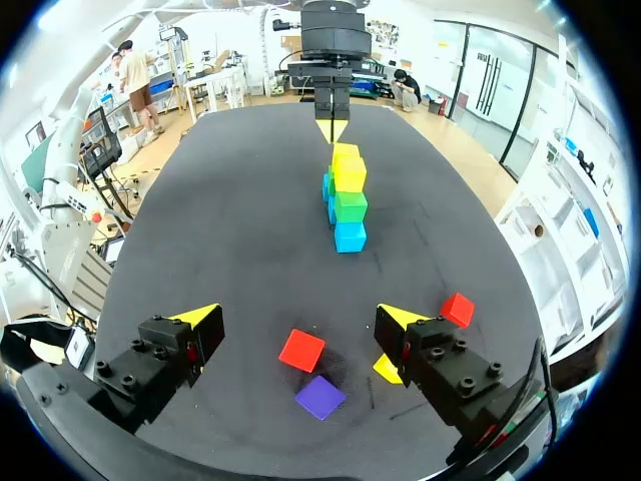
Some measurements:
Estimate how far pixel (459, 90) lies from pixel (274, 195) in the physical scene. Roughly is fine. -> around 204 inches
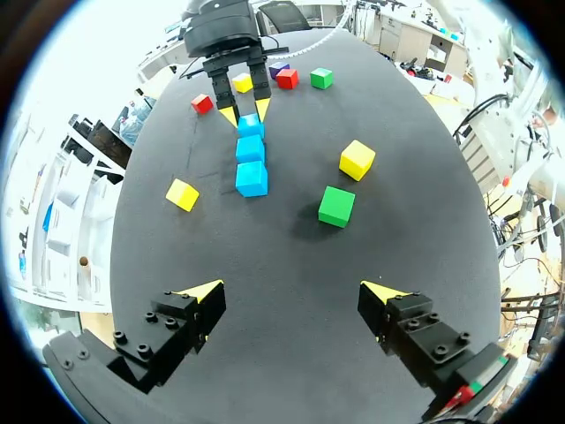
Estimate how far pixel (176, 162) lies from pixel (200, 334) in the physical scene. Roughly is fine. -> around 12 inches
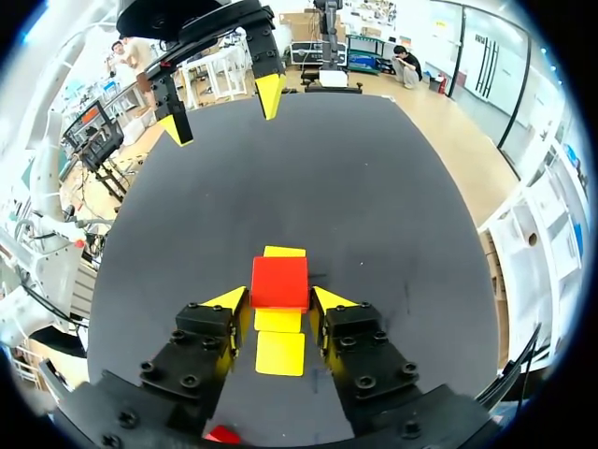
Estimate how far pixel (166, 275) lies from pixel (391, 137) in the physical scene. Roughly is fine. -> around 19 inches
